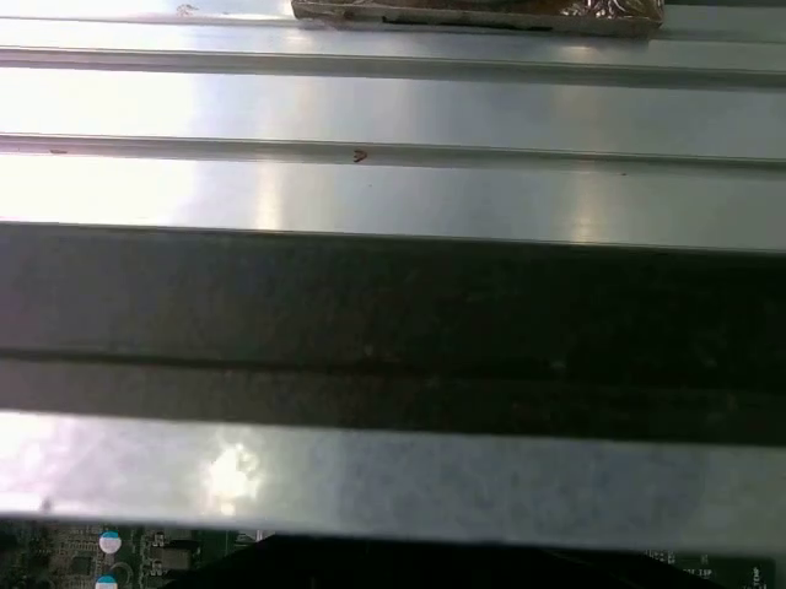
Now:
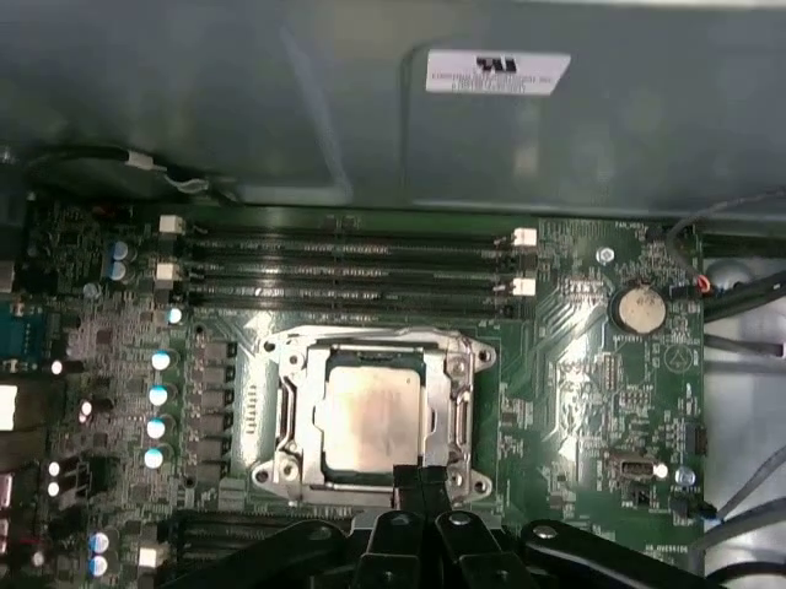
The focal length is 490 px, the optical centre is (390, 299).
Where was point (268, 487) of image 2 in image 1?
out of view
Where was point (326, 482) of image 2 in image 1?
out of view
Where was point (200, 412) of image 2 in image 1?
out of view
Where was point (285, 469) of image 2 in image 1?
out of view
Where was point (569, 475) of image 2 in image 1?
out of view
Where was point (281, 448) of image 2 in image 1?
out of view
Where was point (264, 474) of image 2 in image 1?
out of view
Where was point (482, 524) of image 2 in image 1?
on the gripper
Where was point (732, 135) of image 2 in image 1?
out of view
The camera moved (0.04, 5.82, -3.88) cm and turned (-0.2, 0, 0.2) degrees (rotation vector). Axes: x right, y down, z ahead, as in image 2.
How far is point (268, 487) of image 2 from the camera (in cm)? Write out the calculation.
Match in image 1: out of view, so can't triangulate
Estimated depth ≈ 20.7 cm
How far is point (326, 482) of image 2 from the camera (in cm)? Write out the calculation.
Match in image 1: out of view, so can't triangulate
Estimated depth ≈ 20.5 cm
